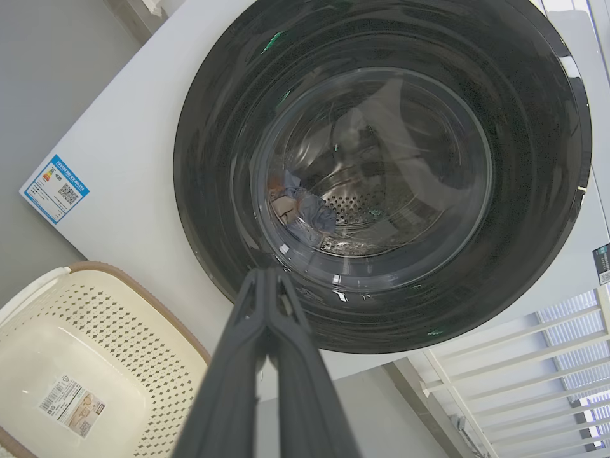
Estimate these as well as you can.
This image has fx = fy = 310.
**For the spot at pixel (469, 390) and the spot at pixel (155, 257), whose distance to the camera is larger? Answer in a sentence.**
The spot at pixel (469, 390) lies farther out.

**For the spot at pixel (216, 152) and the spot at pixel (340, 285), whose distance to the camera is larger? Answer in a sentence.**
The spot at pixel (340, 285) lies farther out.

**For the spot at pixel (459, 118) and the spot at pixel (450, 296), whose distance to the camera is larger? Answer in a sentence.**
The spot at pixel (450, 296) lies farther out.

